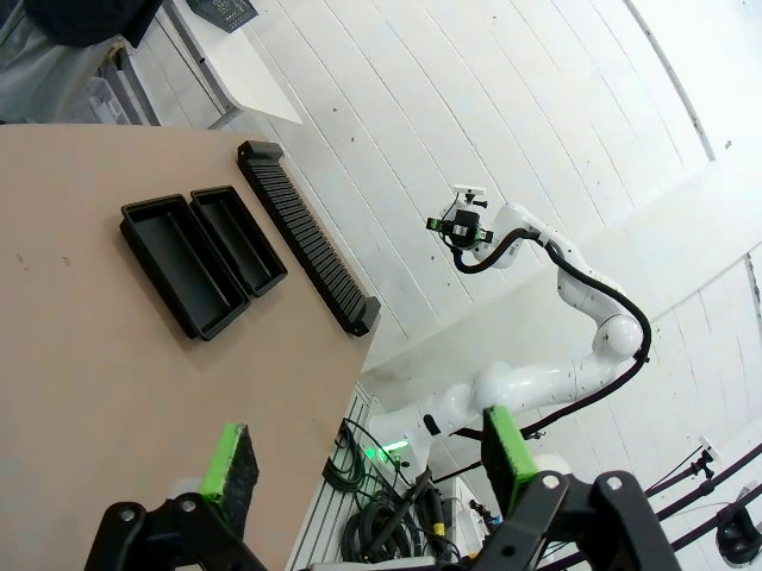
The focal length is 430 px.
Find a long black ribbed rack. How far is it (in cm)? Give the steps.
Location: (355, 312)
Opposite edges: (249, 142), (369, 329)
Size in pixels = √((369 − 249)² + (329 − 142)²) = 222 px
True size ≈ 47.0 cm
Distance = focal length × true size / size in pixels = 430 × 47.0 / 222 = 91.0 cm
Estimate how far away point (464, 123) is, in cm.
184.3
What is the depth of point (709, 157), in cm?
161.9
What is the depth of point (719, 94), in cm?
150.7
